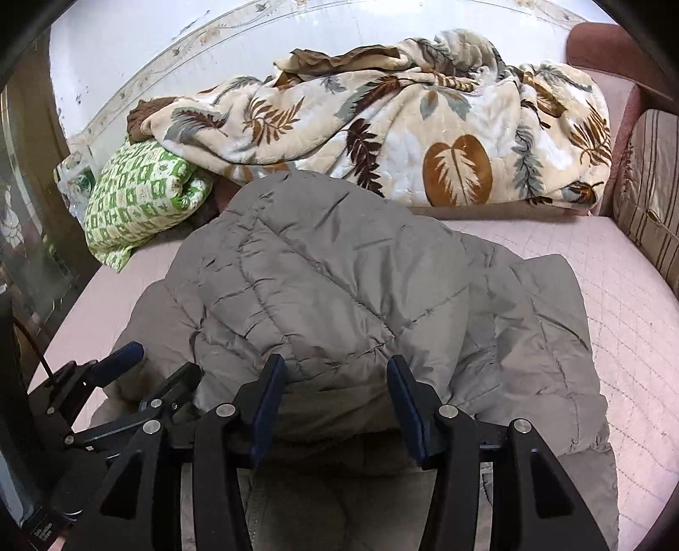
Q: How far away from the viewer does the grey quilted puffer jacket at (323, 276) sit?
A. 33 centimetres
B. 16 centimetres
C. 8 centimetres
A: B
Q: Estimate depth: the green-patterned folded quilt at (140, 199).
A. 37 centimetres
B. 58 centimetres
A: A
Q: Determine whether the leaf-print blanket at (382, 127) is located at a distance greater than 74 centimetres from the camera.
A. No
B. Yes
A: A
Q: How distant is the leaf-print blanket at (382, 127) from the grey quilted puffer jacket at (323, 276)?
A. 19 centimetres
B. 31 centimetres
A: B
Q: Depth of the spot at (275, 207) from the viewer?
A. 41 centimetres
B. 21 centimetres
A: B
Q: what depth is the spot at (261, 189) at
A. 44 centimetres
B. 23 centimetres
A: B
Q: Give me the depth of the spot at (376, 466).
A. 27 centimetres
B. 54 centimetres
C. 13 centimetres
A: C
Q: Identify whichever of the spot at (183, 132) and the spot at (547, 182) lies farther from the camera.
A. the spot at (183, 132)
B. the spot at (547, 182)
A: A
